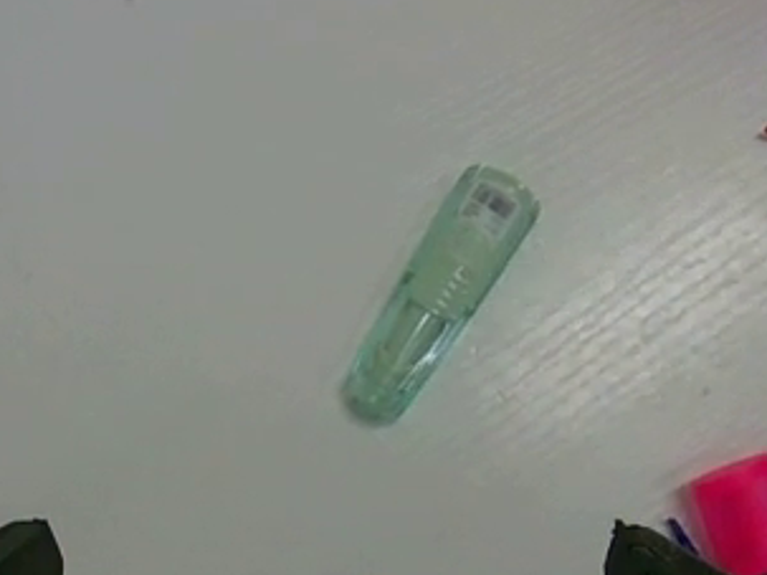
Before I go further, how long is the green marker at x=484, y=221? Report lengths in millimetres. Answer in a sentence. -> In the real world, the longest dimension of the green marker at x=484, y=221 is about 88 mm.
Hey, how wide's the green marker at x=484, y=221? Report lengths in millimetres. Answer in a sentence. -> Width-wise, the green marker at x=484, y=221 comes in at 23 mm.
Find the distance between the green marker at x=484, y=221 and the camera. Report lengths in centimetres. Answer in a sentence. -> In camera coordinates, the green marker at x=484, y=221 has a depth of 30.3 cm.
